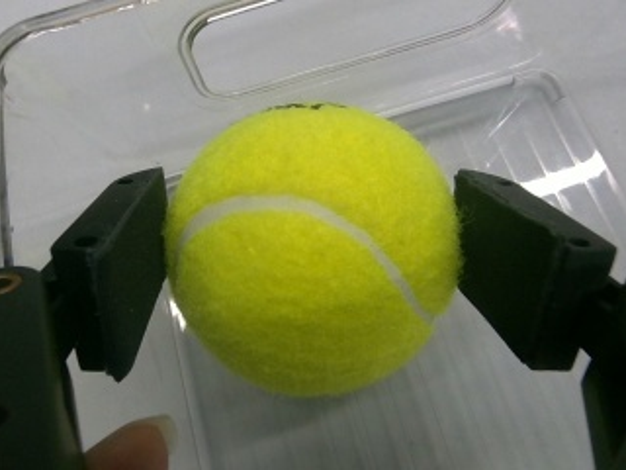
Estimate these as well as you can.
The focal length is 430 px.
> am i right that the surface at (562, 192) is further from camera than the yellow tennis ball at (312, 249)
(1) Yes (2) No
1
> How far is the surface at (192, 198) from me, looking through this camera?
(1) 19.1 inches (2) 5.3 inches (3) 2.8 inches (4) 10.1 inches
3
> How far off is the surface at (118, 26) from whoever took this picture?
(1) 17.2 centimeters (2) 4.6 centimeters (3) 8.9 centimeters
1
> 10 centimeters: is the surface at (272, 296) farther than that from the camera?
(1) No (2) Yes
1
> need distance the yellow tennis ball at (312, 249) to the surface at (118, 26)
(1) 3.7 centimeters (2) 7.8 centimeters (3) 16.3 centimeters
3
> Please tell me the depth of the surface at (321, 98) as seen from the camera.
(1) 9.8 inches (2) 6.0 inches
2
